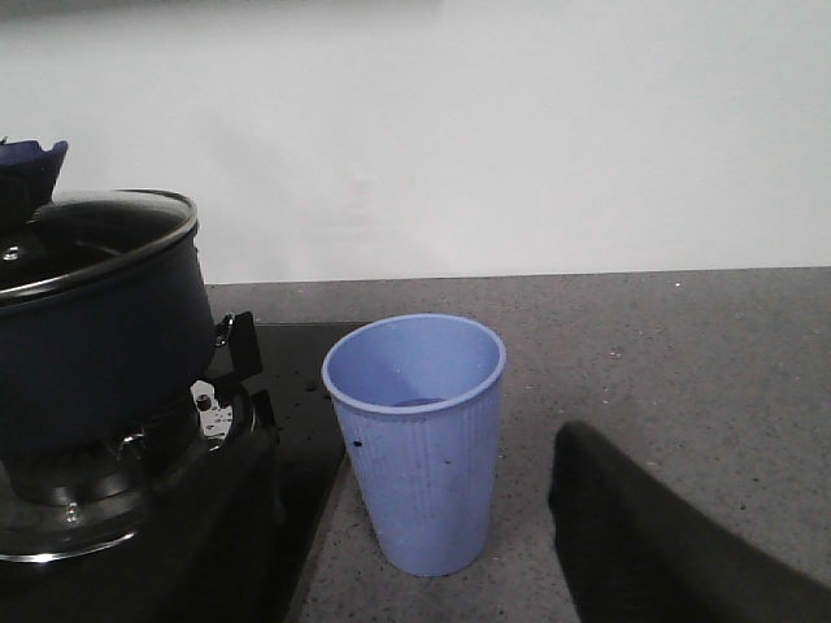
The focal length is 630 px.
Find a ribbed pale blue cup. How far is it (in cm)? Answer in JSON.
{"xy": [418, 443], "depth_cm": 25.8}
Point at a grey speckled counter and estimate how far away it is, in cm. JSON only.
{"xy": [675, 352], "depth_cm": 46.5}
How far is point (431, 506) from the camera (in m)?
0.279
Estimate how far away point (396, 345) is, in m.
0.326
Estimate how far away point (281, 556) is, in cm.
31.9
